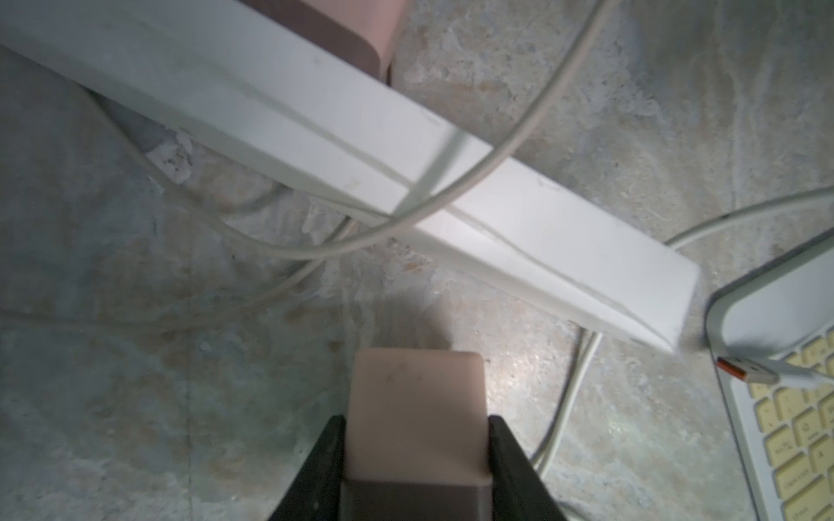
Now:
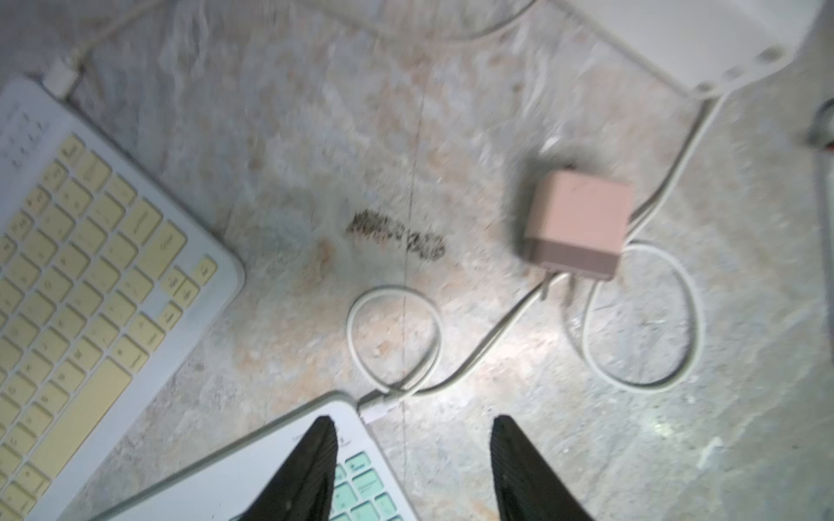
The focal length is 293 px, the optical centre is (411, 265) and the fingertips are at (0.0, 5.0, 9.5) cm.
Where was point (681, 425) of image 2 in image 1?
out of view
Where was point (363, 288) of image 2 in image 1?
out of view
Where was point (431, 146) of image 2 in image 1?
[213, 451]
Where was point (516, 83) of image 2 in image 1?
[332, 338]
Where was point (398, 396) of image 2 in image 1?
out of view
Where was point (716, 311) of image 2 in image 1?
out of view
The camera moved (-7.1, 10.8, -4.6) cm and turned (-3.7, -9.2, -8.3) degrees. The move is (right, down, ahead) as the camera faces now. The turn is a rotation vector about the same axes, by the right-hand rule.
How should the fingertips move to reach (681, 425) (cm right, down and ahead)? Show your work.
Same point in image 1: out of view, so can't triangulate
Depth ≈ 17.9 cm
Right of the camera ≈ 16.6 cm
Down from the camera ≈ 9.2 cm
Offset = (right, down, depth) - fingertips = (16.6, 9.2, 17.9) - (0.0, 5.0, 9.5) = (16.6, 4.2, 8.4) cm
Would the fingertips close on that exact spot? no
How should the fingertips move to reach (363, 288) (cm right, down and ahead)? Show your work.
Same point in image 1: out of view, so can't triangulate
Depth ≈ 17.4 cm
Right of the camera = (x - centre x) × depth / focal length = (363 - 411) × 17.4 / 293 = -2.9 cm
Down from the camera = (y - centre y) × depth / focal length = (288 - 265) × 17.4 / 293 = 1.4 cm
Offset = (right, down, depth) - fingertips = (-2.9, 1.4, 17.4) - (0.0, 5.0, 9.5) = (-2.9, -3.6, 7.9) cm
Would the fingertips close on that exact spot? no
